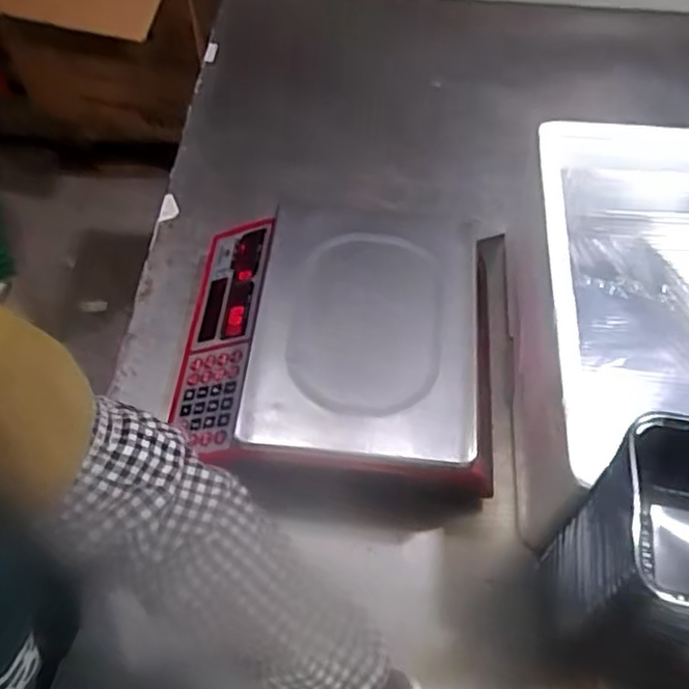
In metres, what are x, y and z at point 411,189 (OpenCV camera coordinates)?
(0.092, -0.212, 0.941)

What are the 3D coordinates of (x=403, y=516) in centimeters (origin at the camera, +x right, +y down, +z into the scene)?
(5.8, 17.1, 68.5)

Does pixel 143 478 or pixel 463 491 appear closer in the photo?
pixel 143 478

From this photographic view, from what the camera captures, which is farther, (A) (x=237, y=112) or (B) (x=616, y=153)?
(A) (x=237, y=112)

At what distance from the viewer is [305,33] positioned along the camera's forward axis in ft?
3.988

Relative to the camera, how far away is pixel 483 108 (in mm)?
1018

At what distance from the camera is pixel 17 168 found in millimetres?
2199

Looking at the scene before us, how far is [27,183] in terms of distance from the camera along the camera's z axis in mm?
2214

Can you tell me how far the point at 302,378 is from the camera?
26.20 inches

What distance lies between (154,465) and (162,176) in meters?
1.894

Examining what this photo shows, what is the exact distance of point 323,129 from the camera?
40.53 inches

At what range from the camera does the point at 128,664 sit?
61.4 centimetres

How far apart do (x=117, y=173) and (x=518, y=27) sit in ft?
4.715

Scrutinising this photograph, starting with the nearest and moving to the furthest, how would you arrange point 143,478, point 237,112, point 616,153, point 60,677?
1. point 143,478
2. point 60,677
3. point 616,153
4. point 237,112

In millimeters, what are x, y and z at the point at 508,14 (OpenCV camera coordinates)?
(275, -553, 1150)

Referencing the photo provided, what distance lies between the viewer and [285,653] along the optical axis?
1.404 ft

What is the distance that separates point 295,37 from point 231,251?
589mm

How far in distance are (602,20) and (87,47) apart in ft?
4.591

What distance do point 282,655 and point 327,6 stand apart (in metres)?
1.115

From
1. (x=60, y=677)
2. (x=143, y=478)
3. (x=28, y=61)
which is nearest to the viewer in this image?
(x=143, y=478)

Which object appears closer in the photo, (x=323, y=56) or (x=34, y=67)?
(x=323, y=56)

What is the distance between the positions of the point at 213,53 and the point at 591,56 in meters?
0.628

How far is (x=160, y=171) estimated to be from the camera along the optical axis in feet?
6.977
